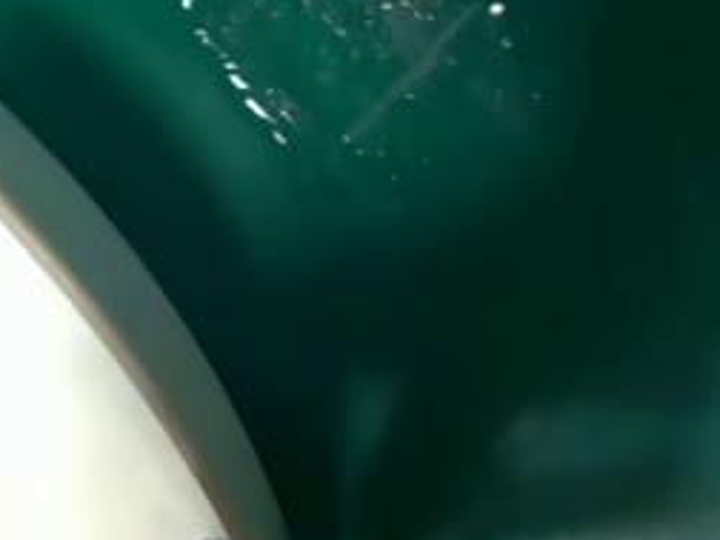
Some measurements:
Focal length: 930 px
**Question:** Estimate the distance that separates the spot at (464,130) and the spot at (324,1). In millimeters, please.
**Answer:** 16 mm

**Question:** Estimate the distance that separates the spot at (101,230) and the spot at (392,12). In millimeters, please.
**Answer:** 35 mm

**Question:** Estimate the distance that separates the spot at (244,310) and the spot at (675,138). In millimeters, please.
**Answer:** 43 mm

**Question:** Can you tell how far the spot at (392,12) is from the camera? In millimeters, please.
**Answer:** Approximately 78 mm.

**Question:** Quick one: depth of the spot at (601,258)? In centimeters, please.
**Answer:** Looks like 8.4 cm.

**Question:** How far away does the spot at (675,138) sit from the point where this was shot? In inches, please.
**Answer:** It's 3.1 in away.

